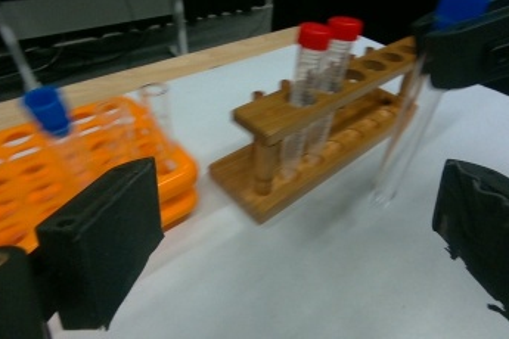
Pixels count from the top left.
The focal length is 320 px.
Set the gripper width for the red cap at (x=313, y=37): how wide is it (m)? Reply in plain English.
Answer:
0.02 metres
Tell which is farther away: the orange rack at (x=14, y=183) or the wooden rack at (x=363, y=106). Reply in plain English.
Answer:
The wooden rack is more distant.
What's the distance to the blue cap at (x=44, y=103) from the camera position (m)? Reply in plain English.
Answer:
Estimated at 0.14 metres.
